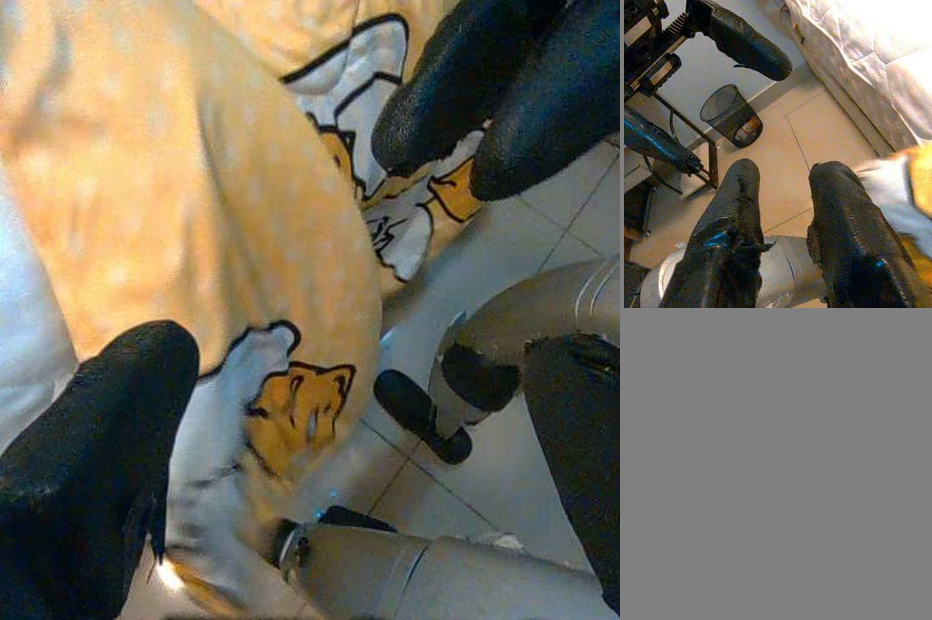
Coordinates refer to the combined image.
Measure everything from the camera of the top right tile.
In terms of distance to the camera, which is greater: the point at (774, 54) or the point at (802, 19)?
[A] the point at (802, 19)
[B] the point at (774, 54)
A
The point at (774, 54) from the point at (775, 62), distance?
0.5cm
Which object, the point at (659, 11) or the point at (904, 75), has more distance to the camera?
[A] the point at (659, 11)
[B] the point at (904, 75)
B
